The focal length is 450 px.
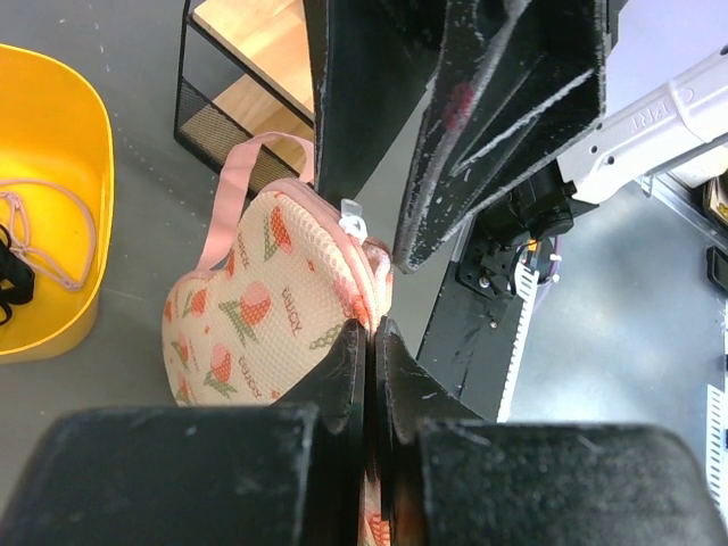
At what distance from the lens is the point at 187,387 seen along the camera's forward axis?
0.31m

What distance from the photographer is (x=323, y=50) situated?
136mm

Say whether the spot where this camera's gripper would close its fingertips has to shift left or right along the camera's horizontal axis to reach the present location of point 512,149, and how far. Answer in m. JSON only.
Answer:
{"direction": "right", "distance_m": 0.045}

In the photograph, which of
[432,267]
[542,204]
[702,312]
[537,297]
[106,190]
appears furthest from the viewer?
[702,312]

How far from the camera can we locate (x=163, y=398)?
0.37 m

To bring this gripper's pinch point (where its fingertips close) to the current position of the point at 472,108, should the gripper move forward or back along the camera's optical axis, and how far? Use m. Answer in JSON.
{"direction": "back", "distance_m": 0.037}

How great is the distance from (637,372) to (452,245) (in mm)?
328

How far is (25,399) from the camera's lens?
335 mm

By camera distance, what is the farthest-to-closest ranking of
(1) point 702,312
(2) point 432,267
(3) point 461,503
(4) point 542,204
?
1. (1) point 702,312
2. (2) point 432,267
3. (4) point 542,204
4. (3) point 461,503

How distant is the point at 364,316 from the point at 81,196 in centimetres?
36.7

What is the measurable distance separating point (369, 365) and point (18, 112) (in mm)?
386

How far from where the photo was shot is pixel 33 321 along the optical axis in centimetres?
34.6

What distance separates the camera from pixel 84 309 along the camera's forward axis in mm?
267

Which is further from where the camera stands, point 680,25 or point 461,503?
point 680,25

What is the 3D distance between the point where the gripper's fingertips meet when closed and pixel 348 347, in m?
0.04

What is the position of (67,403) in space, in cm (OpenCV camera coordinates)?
(-23.7, 10.2, 34.5)

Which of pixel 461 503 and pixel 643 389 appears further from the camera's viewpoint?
pixel 643 389

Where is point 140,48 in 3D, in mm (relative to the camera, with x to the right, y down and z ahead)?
(-239, -234, 457)

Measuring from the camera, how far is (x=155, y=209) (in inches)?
16.40

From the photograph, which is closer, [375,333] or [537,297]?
[375,333]

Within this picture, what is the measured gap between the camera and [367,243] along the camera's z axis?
14.7 cm

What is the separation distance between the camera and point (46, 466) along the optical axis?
32mm

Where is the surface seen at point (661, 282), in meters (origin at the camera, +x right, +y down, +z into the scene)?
(0.461, 0.014, 0.696)

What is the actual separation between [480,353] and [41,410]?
0.42 metres

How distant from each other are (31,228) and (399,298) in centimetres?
34.8

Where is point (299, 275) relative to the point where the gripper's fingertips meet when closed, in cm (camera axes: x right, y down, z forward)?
(-2.7, -1.8, 1.8)

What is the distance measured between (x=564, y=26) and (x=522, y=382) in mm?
477
